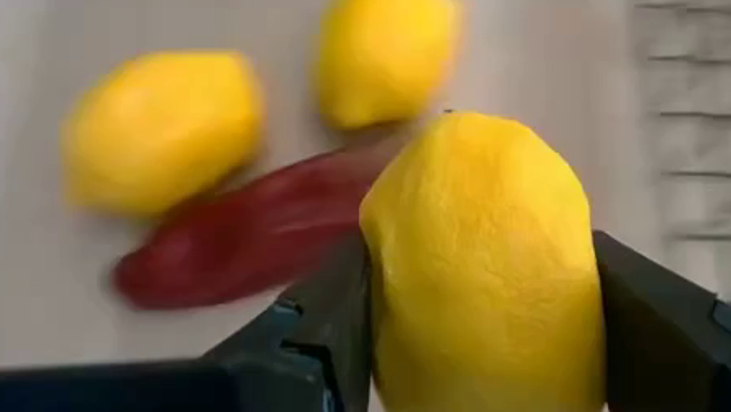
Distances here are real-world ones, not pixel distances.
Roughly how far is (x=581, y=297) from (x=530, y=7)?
0.190 metres

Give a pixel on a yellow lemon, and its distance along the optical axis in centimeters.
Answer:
[484, 271], 8.7 centimeters

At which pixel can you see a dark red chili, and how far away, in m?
(254, 232), 0.180 m

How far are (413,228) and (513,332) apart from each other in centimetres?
2.4

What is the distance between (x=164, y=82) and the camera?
0.560 ft

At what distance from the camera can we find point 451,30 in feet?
0.613

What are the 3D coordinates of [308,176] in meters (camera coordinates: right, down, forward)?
(-0.018, -0.010, 0.183)

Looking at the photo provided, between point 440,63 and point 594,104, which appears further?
point 594,104

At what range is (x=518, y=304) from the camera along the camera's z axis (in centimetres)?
8.6

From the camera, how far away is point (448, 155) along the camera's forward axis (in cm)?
9.4

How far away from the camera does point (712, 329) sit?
63 millimetres

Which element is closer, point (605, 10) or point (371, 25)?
point (371, 25)

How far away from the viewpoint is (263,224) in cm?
18.0

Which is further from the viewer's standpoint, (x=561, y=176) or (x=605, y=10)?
(x=605, y=10)

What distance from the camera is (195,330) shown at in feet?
0.663

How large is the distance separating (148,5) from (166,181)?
0.095 metres

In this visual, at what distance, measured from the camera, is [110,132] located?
16.6cm

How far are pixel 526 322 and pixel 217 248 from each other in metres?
0.121

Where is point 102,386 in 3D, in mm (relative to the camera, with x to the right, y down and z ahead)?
(-17, 12, 38)
